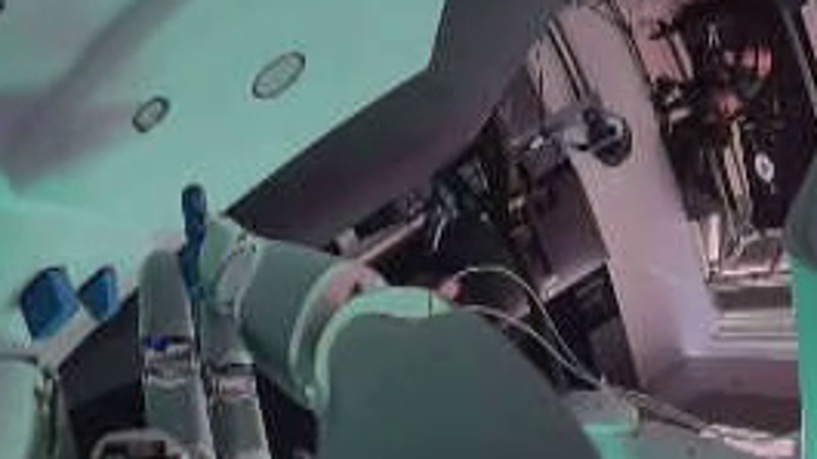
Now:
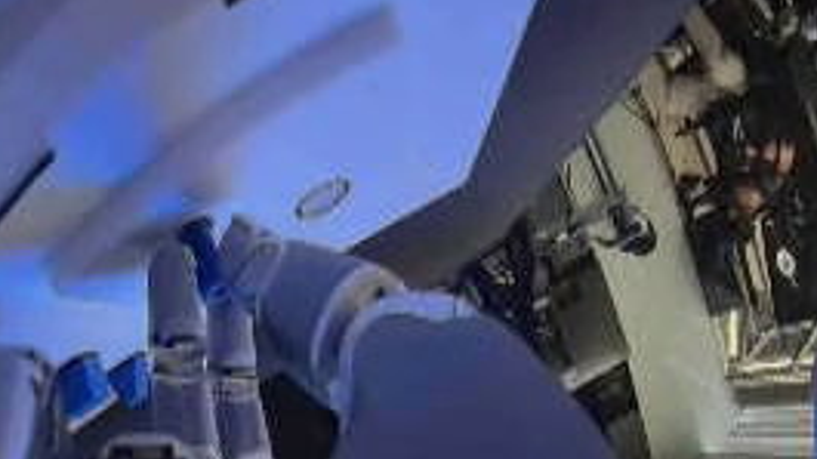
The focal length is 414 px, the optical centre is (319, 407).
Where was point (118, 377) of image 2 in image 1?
[89, 294]
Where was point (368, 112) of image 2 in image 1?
out of view
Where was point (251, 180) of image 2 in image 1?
[206, 52]
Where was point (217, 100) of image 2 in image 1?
out of view
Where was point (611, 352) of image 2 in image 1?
[591, 258]
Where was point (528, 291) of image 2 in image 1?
[504, 195]
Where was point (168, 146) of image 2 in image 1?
[117, 19]
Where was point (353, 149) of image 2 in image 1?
[306, 21]
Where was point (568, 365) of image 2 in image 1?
[548, 271]
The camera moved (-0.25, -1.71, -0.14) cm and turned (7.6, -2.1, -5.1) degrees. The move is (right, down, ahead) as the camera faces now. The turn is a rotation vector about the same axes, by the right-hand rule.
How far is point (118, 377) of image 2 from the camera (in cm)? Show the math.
In image 1: (89, 294)
Lens distortion: too large to triangulate
Depth ≈ 18.9 cm
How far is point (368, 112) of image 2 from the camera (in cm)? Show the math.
In image 1: out of view, so can't triangulate
Depth ≈ 11.4 cm
